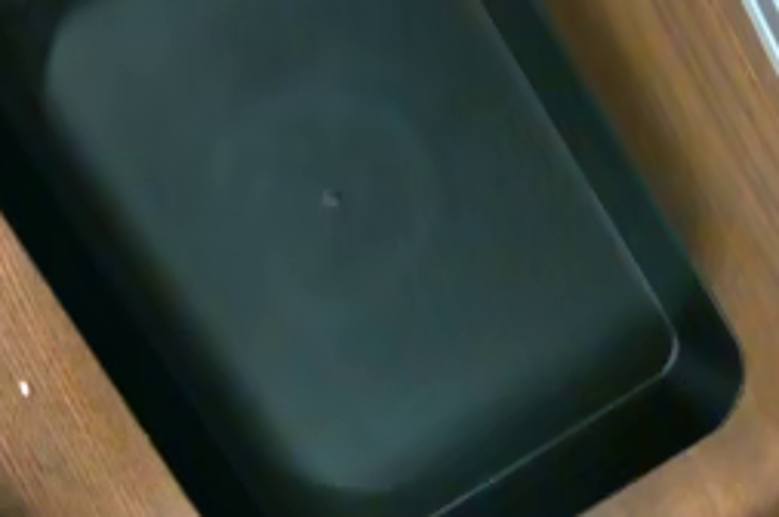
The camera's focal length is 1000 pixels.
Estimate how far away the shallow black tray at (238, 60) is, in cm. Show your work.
Physical size ~ 19.6 cm
Edges: (91, 340), (561, 53)
Size in pixels = sqrt((561 - 91)**2 + (340 - 53)**2) = 551 px
Distance from the camera = focal length * physical size / size in pixels = 1000 * 19.6 / 551 = 35.6 cm
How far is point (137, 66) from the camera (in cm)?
36.2
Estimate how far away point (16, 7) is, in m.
0.36
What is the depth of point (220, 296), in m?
0.37
